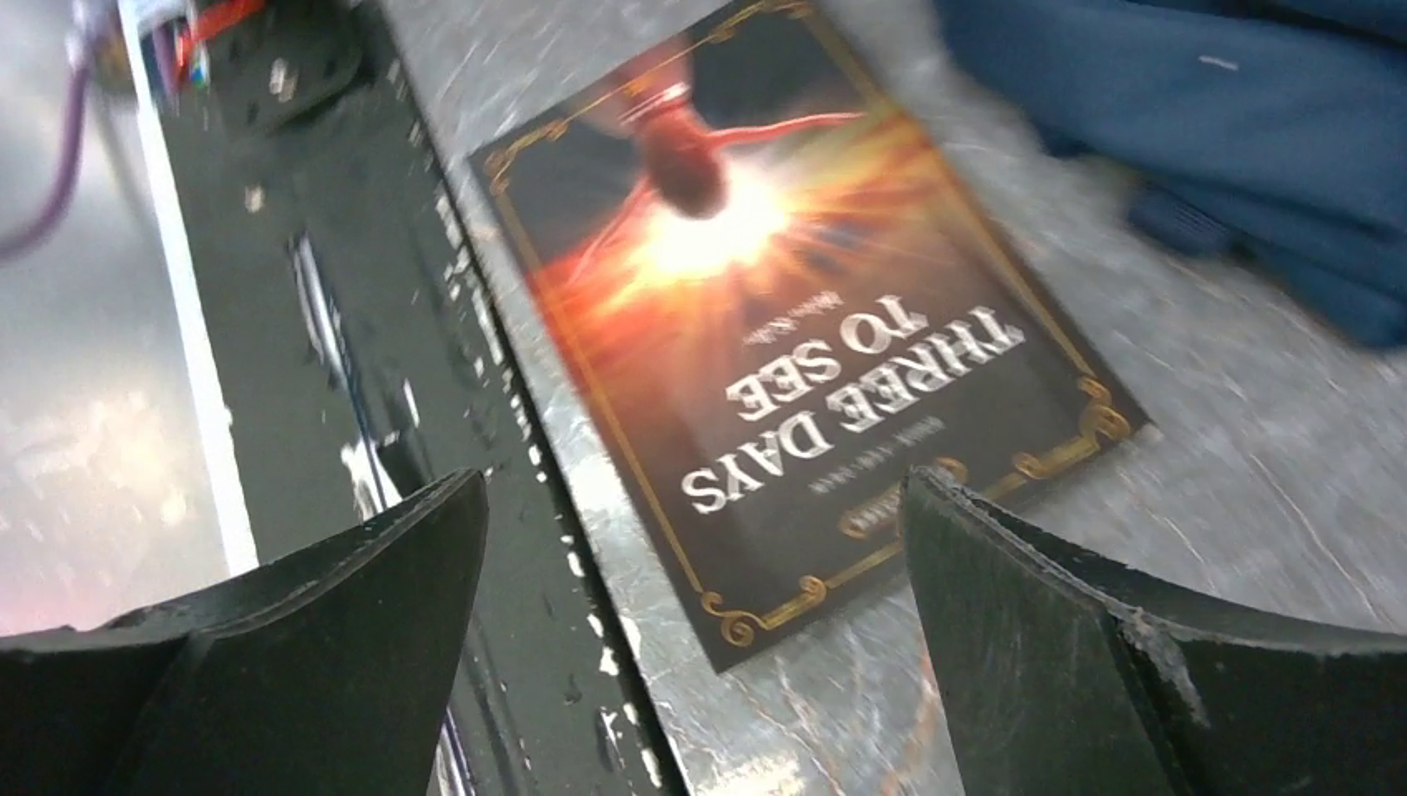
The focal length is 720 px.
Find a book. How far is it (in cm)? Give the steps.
Pixel: (797, 315)
Edges: (588, 408), (970, 194)
Span in pixels = sqrt((970 - 588)^2 + (408 - 194)^2) = 438 px
True span: about 14.2 cm
Depth = focal length * true span / span in pixels = 720 * 14.2 / 438 = 23.3 cm
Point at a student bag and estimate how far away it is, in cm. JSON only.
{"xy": [1228, 133], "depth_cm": 18.2}
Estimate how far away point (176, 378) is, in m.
0.293
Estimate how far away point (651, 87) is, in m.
0.269
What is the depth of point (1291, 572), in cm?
19.3
